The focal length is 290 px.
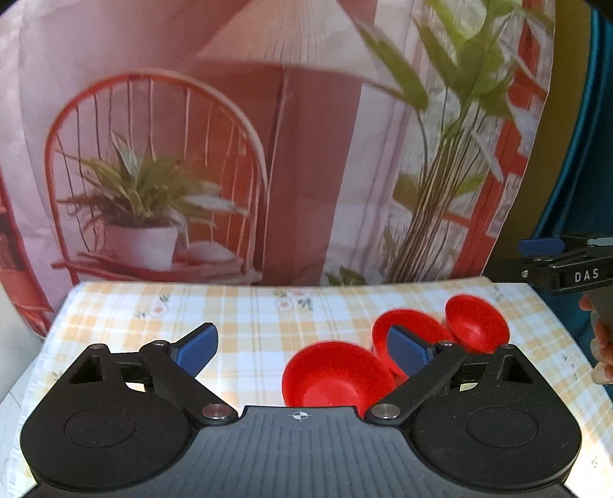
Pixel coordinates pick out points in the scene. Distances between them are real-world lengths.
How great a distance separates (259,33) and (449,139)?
30.7 cm

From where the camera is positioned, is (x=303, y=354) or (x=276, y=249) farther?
(x=276, y=249)

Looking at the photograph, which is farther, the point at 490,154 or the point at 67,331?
the point at 490,154

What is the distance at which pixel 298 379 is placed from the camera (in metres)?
0.26

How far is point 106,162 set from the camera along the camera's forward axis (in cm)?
32.8

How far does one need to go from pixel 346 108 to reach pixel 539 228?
2.044 feet

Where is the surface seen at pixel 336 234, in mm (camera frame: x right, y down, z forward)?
(61, -36, 459)

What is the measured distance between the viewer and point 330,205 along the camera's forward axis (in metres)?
0.43

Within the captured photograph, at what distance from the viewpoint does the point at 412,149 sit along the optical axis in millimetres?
376

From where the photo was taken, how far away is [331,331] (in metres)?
0.35

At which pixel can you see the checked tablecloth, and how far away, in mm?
[249,318], 358 mm

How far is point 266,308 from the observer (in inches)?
14.88

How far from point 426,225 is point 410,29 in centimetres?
32.0

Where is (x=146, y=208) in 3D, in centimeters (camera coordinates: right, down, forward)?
(-22.9, -7.2, 38.2)

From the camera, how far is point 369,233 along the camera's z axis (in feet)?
1.51

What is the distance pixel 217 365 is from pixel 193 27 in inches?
15.70

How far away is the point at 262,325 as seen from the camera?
13.79 inches
